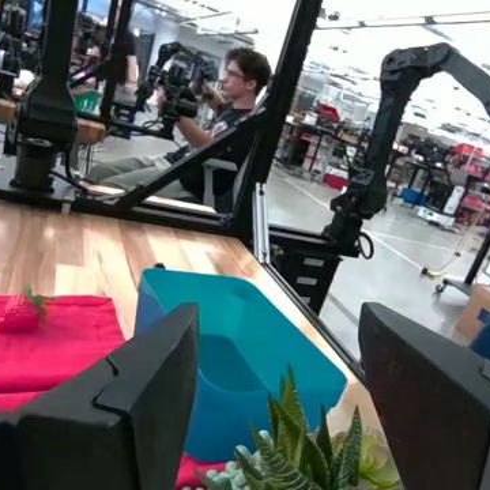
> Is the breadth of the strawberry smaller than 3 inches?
yes
